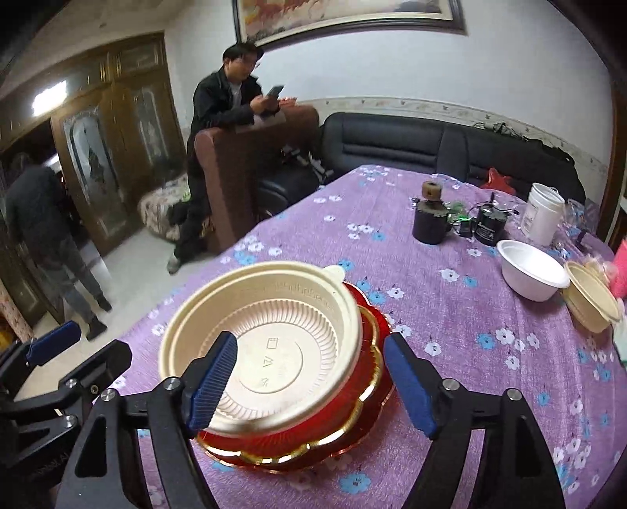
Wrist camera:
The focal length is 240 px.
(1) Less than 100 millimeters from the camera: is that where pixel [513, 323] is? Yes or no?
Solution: no
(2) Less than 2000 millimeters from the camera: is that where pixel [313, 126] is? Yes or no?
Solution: yes
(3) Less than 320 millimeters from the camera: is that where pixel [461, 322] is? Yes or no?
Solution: yes
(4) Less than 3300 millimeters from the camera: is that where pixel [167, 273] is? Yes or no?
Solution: yes
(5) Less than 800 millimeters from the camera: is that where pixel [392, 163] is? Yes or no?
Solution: no
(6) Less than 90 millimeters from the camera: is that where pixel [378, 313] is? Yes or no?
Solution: no
